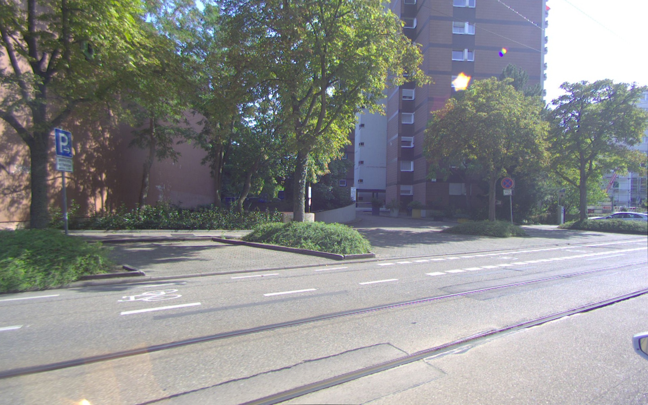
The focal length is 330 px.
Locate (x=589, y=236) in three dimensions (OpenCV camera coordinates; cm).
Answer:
(1425, 161, 1800)

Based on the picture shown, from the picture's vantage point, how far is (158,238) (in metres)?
12.1

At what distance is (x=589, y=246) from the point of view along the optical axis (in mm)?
13078

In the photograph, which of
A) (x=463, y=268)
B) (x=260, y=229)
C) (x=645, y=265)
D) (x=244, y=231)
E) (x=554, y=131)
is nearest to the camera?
(x=463, y=268)

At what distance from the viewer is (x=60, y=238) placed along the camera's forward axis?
697cm

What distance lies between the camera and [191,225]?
1576 cm

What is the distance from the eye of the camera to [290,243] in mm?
11142

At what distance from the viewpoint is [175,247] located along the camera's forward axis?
1030cm

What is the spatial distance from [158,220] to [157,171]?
1182cm

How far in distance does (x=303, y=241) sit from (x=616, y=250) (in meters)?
11.0

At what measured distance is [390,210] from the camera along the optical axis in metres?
35.4

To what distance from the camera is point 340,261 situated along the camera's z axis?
9068 mm

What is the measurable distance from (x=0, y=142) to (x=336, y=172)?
2141 cm

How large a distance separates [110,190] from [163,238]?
30.6 ft

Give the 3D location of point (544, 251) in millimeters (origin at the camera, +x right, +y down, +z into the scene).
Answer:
(7330, 1526, 11196)

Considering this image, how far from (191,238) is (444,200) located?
26.8m

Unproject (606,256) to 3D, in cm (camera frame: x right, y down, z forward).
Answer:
(868, 154, 1030)

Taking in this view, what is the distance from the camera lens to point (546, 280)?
662cm

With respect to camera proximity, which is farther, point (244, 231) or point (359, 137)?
point (359, 137)

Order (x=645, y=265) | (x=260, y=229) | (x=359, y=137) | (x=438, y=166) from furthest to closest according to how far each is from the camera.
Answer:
(x=359, y=137) > (x=438, y=166) > (x=260, y=229) > (x=645, y=265)

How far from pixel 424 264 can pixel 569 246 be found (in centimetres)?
851

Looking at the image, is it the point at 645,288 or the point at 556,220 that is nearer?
the point at 645,288

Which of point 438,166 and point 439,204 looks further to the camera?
point 439,204
